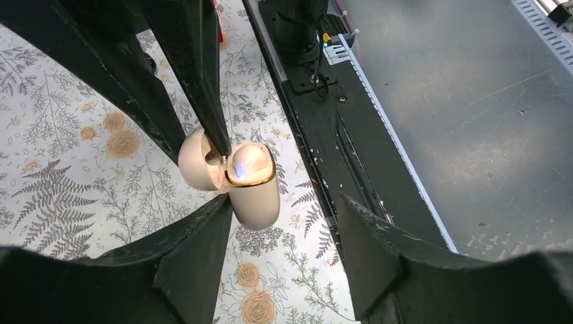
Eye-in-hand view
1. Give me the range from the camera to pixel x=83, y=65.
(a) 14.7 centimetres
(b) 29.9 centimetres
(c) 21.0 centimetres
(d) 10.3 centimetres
d
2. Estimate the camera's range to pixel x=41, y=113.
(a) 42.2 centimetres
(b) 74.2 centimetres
a
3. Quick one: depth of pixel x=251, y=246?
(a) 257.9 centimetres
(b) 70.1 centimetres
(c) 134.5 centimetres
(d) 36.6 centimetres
d
